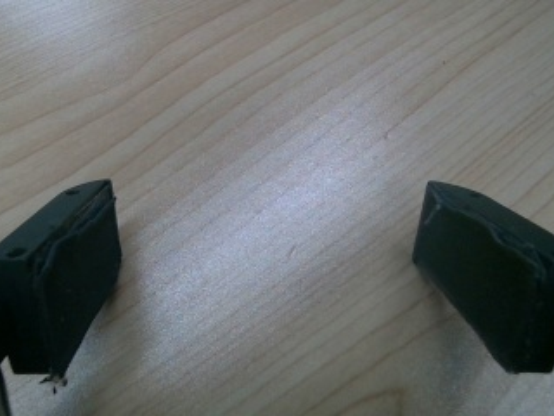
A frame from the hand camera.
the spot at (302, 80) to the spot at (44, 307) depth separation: 7.2 centimetres.
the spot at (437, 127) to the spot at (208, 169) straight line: 7.6 centimetres.
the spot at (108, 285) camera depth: 9.1 centimetres.
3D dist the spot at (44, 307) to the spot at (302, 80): 10.6 centimetres.
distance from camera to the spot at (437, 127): 12.8 centimetres.
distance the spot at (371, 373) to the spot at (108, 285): 6.9 centimetres.
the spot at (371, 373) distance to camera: 9.5 centimetres.
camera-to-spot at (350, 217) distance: 11.2 centimetres.
